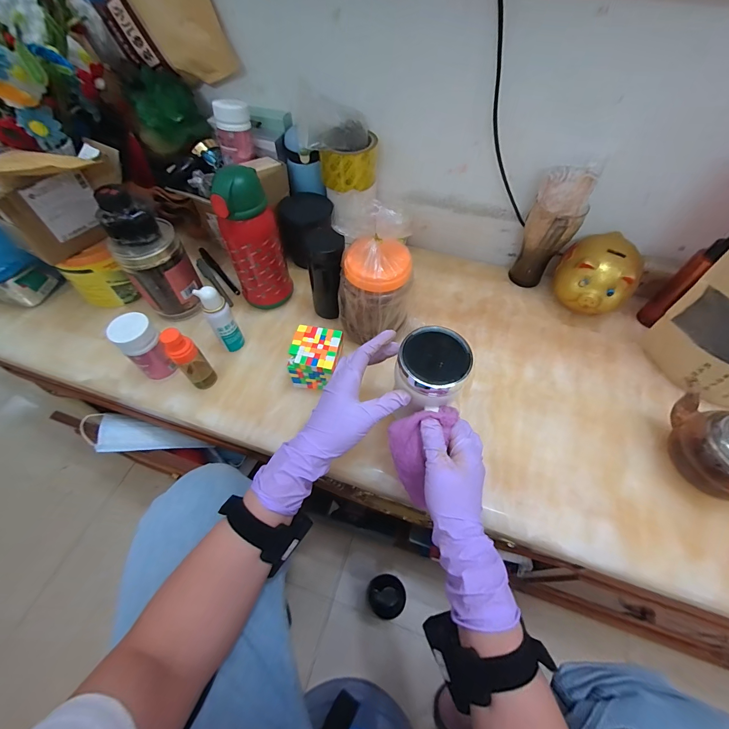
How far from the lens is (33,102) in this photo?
0.416 metres

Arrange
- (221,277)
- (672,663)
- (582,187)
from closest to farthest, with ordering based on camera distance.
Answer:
(582,187)
(221,277)
(672,663)

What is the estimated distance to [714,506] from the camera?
39.9cm

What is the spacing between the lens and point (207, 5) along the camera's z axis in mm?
466

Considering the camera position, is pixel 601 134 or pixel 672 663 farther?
pixel 672 663

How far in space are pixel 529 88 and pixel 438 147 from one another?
0.141 meters

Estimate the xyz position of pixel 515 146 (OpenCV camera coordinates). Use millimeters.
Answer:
(217, -312, 486)

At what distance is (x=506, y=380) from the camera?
1.610 feet

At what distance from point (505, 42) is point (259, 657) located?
0.743m

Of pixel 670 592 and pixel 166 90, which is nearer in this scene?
pixel 670 592

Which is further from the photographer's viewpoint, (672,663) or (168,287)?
(672,663)

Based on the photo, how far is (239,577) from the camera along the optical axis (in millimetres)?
306

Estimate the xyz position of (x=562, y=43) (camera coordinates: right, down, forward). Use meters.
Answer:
(0.232, -0.374, 0.396)

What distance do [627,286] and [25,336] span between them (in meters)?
0.946

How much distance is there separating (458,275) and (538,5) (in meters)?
0.340

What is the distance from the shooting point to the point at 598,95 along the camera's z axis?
1.411 feet

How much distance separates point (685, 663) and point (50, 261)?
134.5 cm

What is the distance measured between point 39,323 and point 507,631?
2.559 feet

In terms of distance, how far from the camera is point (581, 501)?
40.2 cm

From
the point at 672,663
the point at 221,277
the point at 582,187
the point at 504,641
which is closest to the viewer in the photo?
the point at 504,641

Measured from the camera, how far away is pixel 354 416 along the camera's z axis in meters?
0.348

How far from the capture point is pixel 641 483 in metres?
0.414

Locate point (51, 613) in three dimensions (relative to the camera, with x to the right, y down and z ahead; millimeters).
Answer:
(-710, 565, 769)
